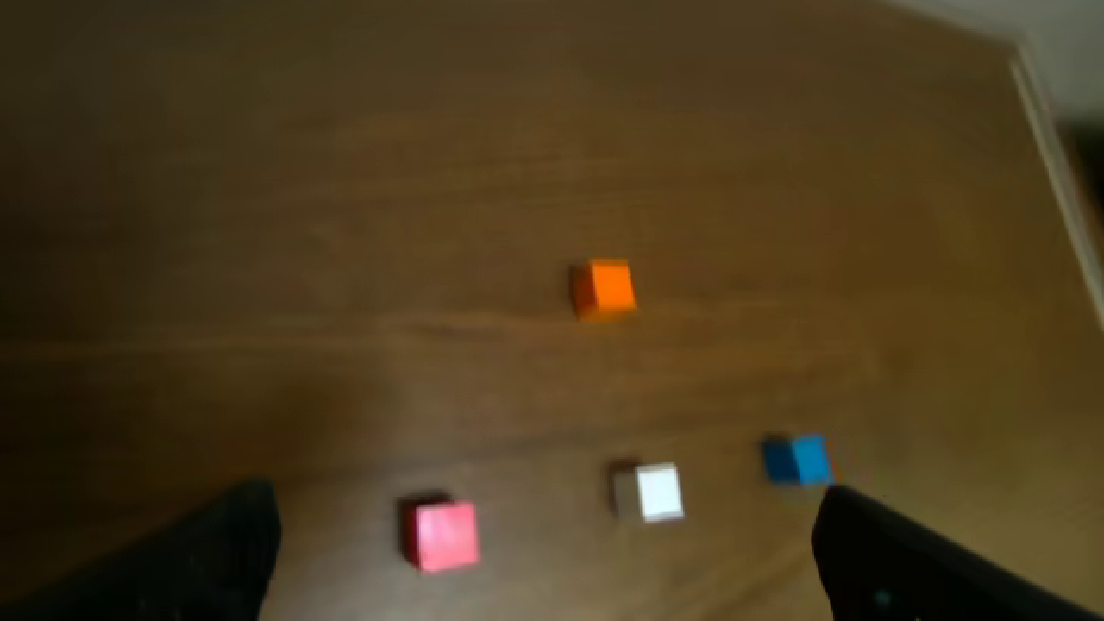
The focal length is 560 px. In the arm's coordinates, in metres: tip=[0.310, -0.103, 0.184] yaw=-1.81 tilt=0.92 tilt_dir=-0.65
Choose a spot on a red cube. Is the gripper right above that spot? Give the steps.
Red cube: pixel (442, 540)
Spot straight below the gripper: (371, 512)
Offset right in the picture ≈ 0.029 m
Offset up in the picture ≈ -0.012 m
Picture right, in the arm's axes = (cos(yaw), sin(yaw)) = (cos(-1.81), sin(-1.81)) = (-0.237, -0.972)
Picture up, in the arm's axes = (-sin(yaw), cos(yaw)) = (0.972, -0.237)
Move = offset right × picture right + offset up × picture up = 0.029 × (-0.237, -0.972) + (-0.012) × (0.972, -0.237) = (-0.019, -0.025) m
Target = tip + move = (0.310, -0.103) + (-0.019, -0.025) = (0.291, -0.128) m
Length of the move = √((-0.019)² + (-0.025)²) = 0.031 m
Lined up (within 0.02 m)? 0.031 ≥ 0.02, so no
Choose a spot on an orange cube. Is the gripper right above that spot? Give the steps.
Orange cube: pixel (604, 295)
Spot straight below the gripper: (371, 512)
Offset right in the picture ≈ 0.111 m
Offset up in the picture ≈ 0.122 m
Picture right, in the arm's axes = (cos(yaw), sin(yaw)) = (cos(-1.81), sin(-1.81)) = (-0.237, -0.972)
Picture up, in the arm's axes = (-sin(yaw), cos(yaw)) = (0.972, -0.237)
Move = offset right × picture right + offset up × picture up = 0.111 × (-0.237, -0.972) + 0.122 × (0.972, -0.237) = (0.092, -0.137) m
Target = tip + move = (0.310, -0.103) + (0.092, -0.137) = (0.402, -0.240) m
Length of the move = √(0.092² + (-0.137)²) = 0.165 m
Lined up (within 0.02 m)? 0.165 ≥ 0.02, so no
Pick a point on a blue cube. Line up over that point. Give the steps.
Blue cube: pixel (799, 466)
Spot straight below the gripper: (371, 512)
Offset right in the picture ≈ 0.251 m
Offset up in the picture ≈ 0.034 m
Picture right, in the arm's axes = (cos(yaw), sin(yaw)) = (cos(-1.81), sin(-1.81)) = (-0.237, -0.972)
Picture up, in the arm's axes = (-sin(yaw), cos(yaw)) = (0.972, -0.237)
Move = offset right × picture right + offset up × picture up = 0.251 × (-0.237, -0.972) + 0.034 × (0.972, -0.237) = (-0.026, -0.252) m
Target = tip + move = (0.310, -0.103) + (-0.026, -0.252) = (0.284, -0.355) m
Length of the move = √((-0.026)² + (-0.252)²) = 0.253 m
Already lined up (within 0.02 m)? 0.253 ≥ 0.02, so no
